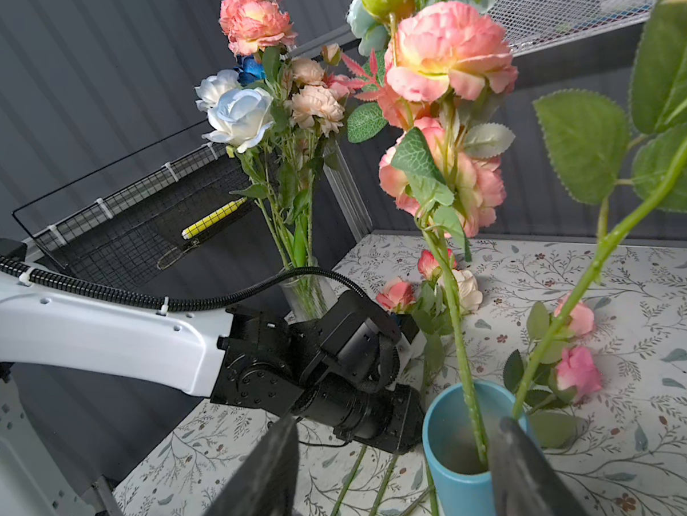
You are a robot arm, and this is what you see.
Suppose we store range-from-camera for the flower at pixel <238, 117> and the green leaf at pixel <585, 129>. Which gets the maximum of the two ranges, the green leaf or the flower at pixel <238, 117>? The flower
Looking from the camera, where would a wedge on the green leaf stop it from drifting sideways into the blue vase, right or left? Left
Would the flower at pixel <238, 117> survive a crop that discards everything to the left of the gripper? No
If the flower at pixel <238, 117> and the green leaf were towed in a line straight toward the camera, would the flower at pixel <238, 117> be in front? No
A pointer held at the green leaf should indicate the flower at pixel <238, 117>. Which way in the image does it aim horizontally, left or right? Left
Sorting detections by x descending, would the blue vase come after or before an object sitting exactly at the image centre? Before
